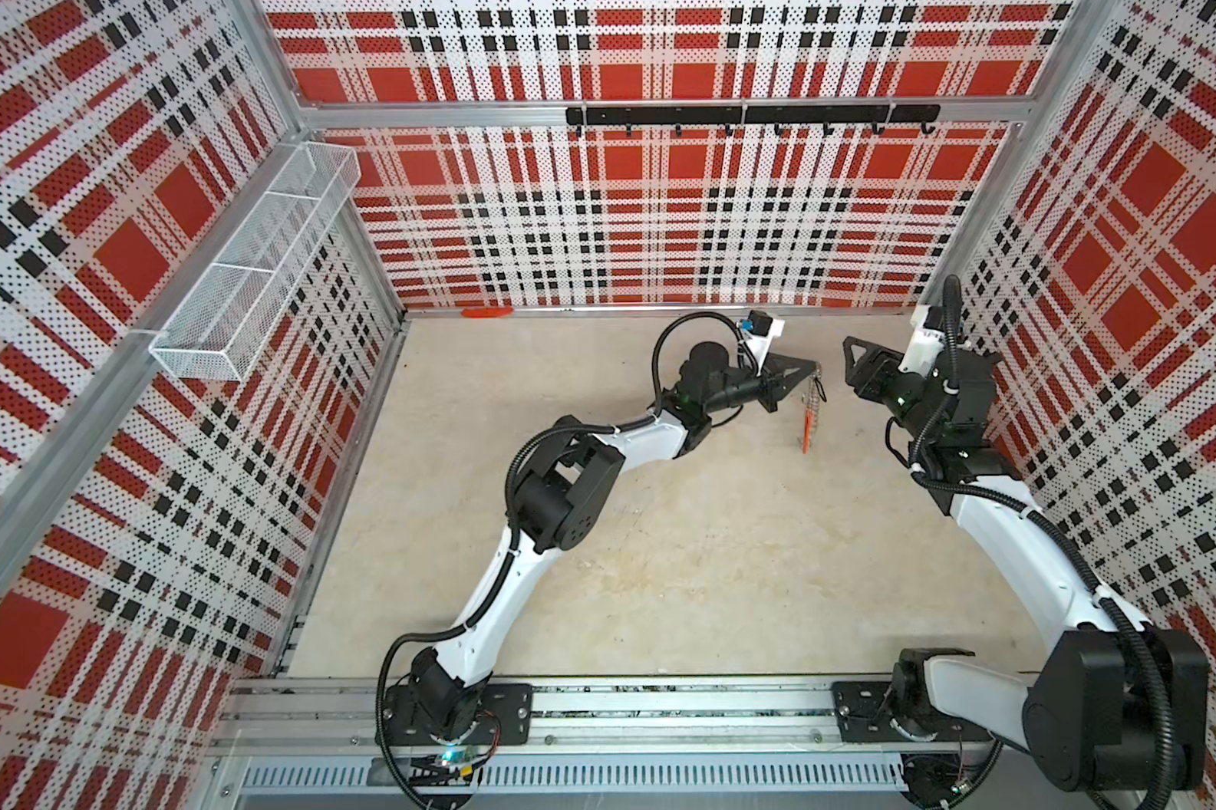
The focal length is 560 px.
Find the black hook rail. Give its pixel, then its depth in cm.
(777, 116), 90.8 cm
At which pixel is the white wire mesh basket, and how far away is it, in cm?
(222, 327), 70.3 cm
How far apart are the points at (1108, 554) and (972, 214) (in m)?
0.620
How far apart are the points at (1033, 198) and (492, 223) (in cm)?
98.0
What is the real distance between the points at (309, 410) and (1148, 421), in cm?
126.2
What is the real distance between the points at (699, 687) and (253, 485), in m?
0.707
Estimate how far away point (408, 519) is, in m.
0.937
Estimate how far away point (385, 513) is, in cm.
94.9
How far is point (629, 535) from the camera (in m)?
0.917
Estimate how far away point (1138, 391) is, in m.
0.753
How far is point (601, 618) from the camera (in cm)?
83.3
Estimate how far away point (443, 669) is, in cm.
65.0
